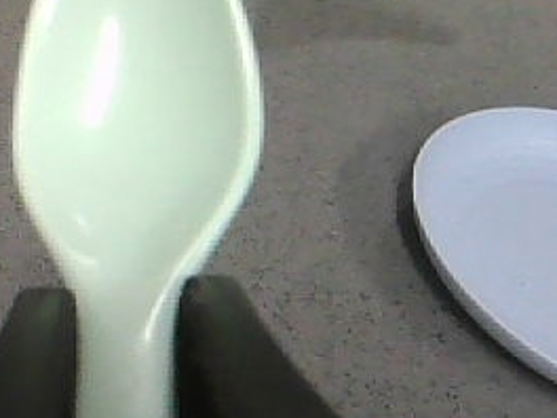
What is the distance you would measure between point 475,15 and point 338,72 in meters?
0.160

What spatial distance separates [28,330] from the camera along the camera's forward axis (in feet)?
0.335

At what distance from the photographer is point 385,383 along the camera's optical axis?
20.33 inches

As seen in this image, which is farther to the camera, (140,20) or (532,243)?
(532,243)

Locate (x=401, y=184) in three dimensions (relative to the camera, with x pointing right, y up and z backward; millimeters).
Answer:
(71, 15, -631)

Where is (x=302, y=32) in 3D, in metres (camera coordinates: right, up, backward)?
(0.018, 0.123, -0.729)

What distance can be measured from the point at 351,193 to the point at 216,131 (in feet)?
1.496

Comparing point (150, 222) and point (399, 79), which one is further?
point (399, 79)

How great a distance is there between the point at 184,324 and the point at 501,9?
75.7 centimetres

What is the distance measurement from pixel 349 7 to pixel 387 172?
0.187 metres

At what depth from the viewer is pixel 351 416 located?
49.6 cm

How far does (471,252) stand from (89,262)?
1.541 feet

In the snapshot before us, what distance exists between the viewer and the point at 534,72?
2.508 ft

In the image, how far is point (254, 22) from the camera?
0.725 meters

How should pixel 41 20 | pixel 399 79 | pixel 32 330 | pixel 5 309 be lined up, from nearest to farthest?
pixel 32 330
pixel 41 20
pixel 5 309
pixel 399 79

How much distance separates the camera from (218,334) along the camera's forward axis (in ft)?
0.342

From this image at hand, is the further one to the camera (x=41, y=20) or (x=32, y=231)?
(x=32, y=231)

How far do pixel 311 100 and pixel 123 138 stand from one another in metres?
0.517

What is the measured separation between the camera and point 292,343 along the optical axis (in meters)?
0.517

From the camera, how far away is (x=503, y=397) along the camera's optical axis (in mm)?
531

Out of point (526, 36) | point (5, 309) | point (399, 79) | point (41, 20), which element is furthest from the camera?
point (526, 36)

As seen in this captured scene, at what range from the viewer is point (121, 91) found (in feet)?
0.537

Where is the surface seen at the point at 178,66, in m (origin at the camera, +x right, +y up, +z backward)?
(-0.016, 0.023, -0.167)
